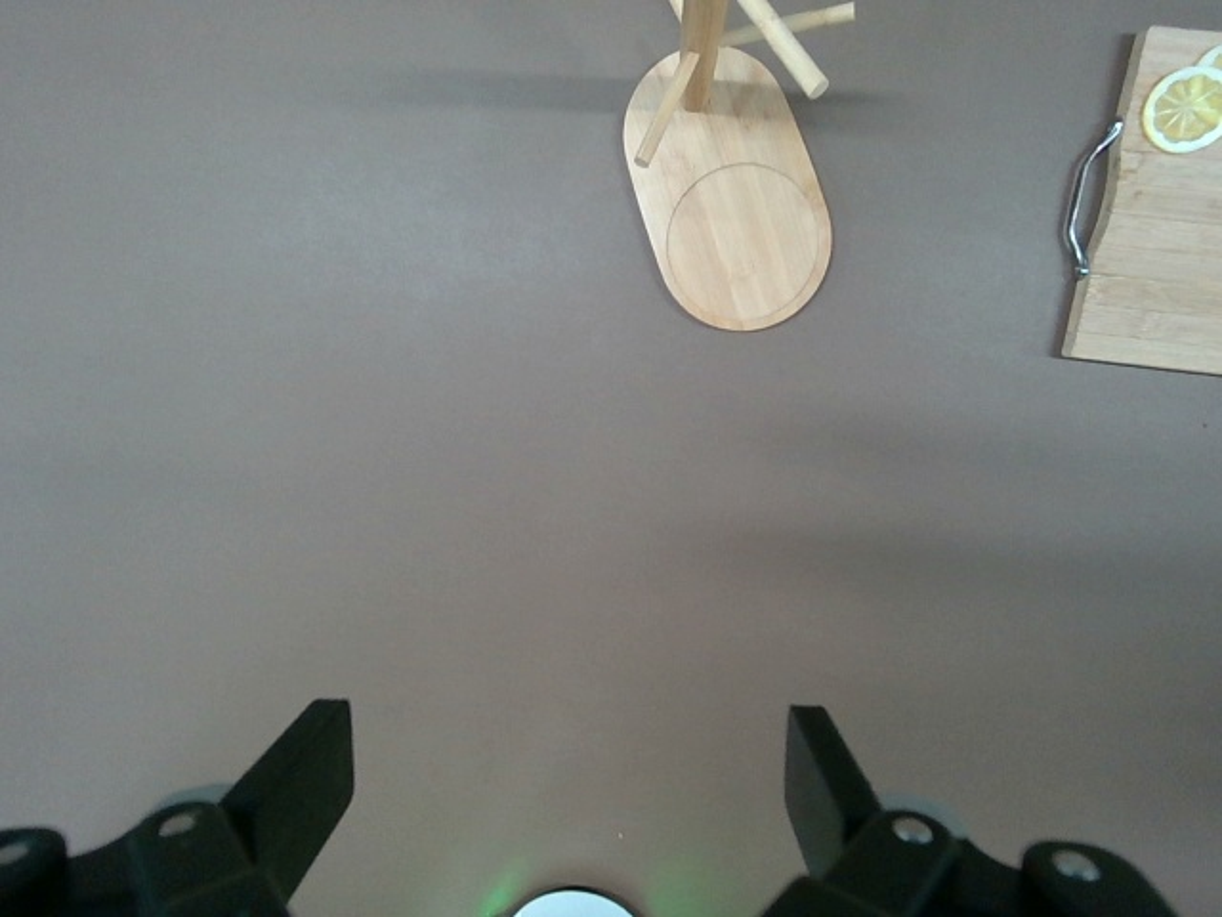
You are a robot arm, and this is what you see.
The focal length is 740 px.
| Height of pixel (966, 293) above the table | 0.0 cm |
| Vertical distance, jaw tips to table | 47.0 cm |
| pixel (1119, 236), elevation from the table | 1.7 cm |
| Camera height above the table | 61.9 cm |
